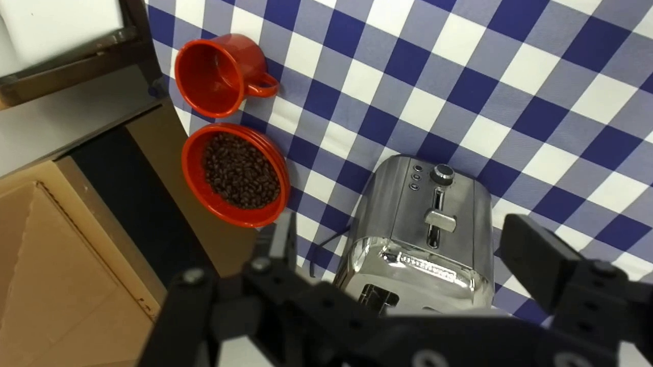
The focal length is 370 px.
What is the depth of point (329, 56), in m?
0.458
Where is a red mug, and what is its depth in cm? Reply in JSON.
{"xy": [219, 76], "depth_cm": 50.2}
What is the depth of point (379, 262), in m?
0.366
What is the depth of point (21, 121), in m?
0.957
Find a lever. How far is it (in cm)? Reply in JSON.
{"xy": [441, 220], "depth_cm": 36.2}
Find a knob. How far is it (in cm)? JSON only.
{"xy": [442, 175], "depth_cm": 43.2}
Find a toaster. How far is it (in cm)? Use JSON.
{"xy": [413, 239], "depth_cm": 36.7}
